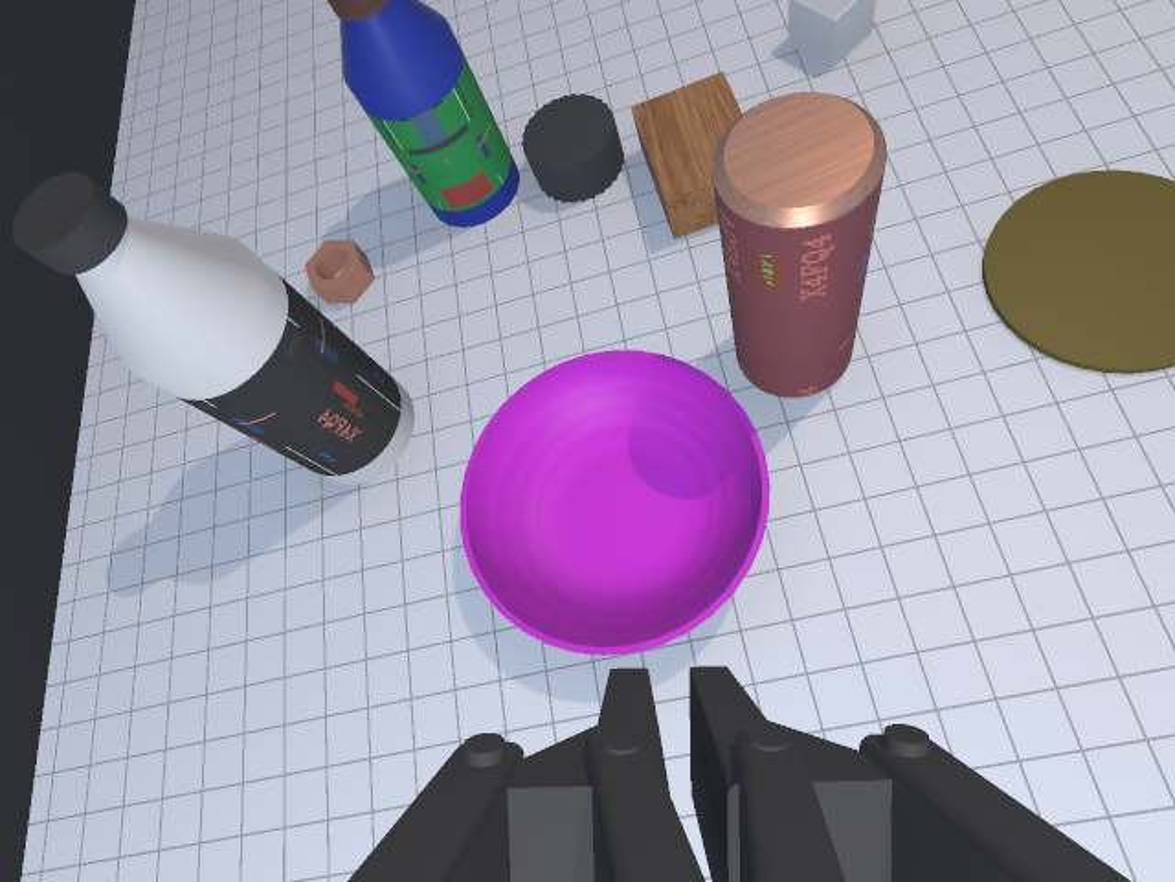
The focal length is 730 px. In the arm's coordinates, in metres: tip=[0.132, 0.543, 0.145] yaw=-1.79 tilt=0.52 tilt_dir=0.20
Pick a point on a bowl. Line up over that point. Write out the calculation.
Bowl: at (614, 502)
Spot straight below the gripper: (742, 730)
Error right in the picture ≈ -0.049 m
Error up in the picture ≈ 0.099 m
Picture right, in the arm's axes = (cos(yaw), sin(yaw)) = (cos(-1.79), sin(-1.79)) = (-0.217, -0.976)
Picture up, in the arm's axes = (-sin(yaw), cos(yaw)) = (0.976, -0.217)
Move = error right × picture right + error up × picture up = -0.049 × (-0.217, -0.976) + 0.099 × (0.976, -0.217) = (0.107, 0.026) m
Target = tip + move = (0.132, 0.543) + (0.107, 0.026) = (0.239, 0.569) m
Distance to move = √(0.107² + 0.026²) = 0.110 m
Lined up before the move (within 0.02 m)? 0.110 ≥ 0.02, so no
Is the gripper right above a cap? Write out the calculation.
Cap: at (573, 147)
Spot straight below the gripper: (742, 730)
Error right in the picture ≈ -0.060 m
Error up in the picture ≈ 0.292 m
Picture right, in the arm's axes = (cos(yaw), sin(yaw)) = (cos(-1.79), sin(-1.79)) = (-0.217, -0.976)
Picture up, in the arm's axes = (-sin(yaw), cos(yaw)) = (0.976, -0.217)
Move = error right × picture right + error up × picture up = -0.060 × (-0.217, -0.976) + 0.292 × (0.976, -0.217) = (0.298, -0.005) m
Target = tip + move = (0.132, 0.543) + (0.298, -0.005) = (0.430, 0.538) m
Distance to move = √(0.298² + (-0.005)²) = 0.298 m
Lined up (within 0.02 m)? 0.298 ≥ 0.02, so no
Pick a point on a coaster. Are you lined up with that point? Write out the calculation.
Coaster: at (1089, 271)
Spot straight below the gripper: (742, 730)
Error right in the picture ≈ 0.169 m
Error up in the picture ≈ 0.185 m
Picture right, in the arm's axes = (cos(yaw), sin(yaw)) = (cos(-1.79), sin(-1.79)) = (-0.217, -0.976)
Picture up, in the arm's axes = (-sin(yaw), cos(yaw)) = (0.976, -0.217)
Move = error right × picture right + error up × picture up = 0.169 × (-0.217, -0.976) + 0.185 × (0.976, -0.217) = (0.144, -0.205) m
Target = tip + move = (0.132, 0.543) + (0.144, -0.205) = (0.276, 0.338) m
Distance to move = √(0.144² + (-0.205)²) = 0.251 m
Lined up (within 0.02 m)? 0.251 ≥ 0.02, so no
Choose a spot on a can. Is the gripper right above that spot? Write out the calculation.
Can: at (797, 236)
Spot straight below the gripper: (742, 730)
Error right in the picture ≈ 0.037 m
Error up in the picture ≈ 0.141 m
Picture right, in the arm's axes = (cos(yaw), sin(yaw)) = (cos(-1.79), sin(-1.79)) = (-0.217, -0.976)
Picture up, in the arm's axes = (-sin(yaw), cos(yaw)) = (0.976, -0.217)
Move = error right × picture right + error up × picture up = 0.037 × (-0.217, -0.976) + 0.141 × (0.976, -0.217) = (0.130, -0.067) m
Target = tip + move = (0.132, 0.543) + (0.130, -0.067) = (0.262, 0.476) m
Distance to move = √(0.130² + (-0.067)²) = 0.146 m
Lined up (within 0.02 m)? 0.146 ≥ 0.02, so no
